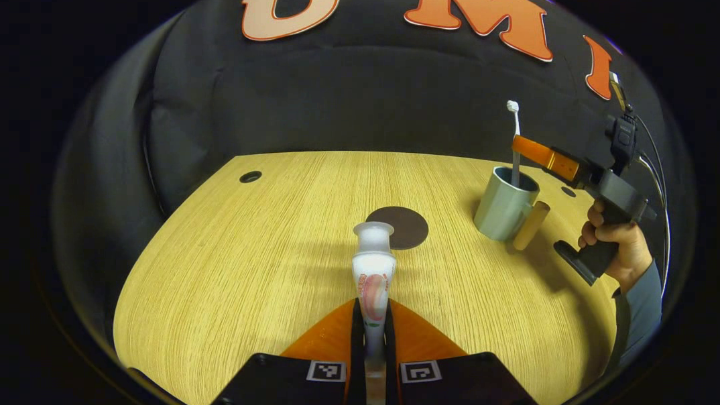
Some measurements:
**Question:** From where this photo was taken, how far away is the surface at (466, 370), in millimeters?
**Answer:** Close to 48 millimeters.

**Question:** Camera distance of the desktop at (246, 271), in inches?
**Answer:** About 11.6 inches from the camera.

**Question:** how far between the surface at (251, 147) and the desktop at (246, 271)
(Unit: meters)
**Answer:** Roughly 0.559 meters in a straight line.

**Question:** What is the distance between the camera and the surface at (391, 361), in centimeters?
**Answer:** Roughly 6.7 centimeters from the viewpoint.

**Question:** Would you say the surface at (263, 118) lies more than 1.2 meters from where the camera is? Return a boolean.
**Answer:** false

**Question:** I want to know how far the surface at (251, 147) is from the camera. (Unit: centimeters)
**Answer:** 67.9 centimeters.

